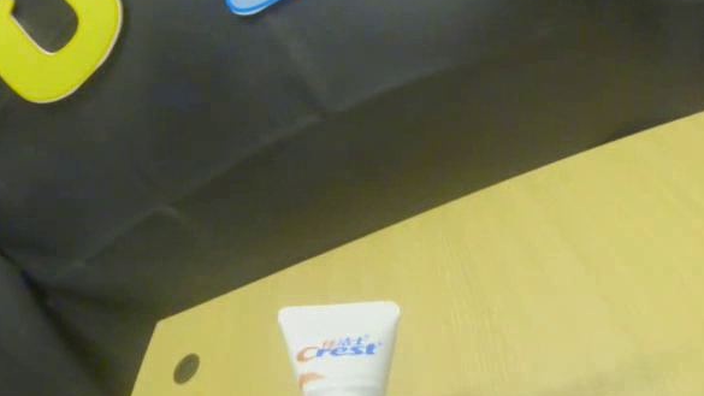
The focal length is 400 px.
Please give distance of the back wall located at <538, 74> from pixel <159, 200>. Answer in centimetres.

approximately 54.2 cm

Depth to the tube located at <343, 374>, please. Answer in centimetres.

approximately 12.7 cm

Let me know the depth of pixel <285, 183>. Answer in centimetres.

approximately 50.9 cm

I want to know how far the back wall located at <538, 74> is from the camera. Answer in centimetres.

approximately 40.7 cm

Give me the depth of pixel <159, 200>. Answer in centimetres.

approximately 52.6 cm

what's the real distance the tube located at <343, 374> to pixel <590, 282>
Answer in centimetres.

approximately 28.1 cm

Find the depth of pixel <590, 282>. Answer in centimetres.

approximately 29.9 cm

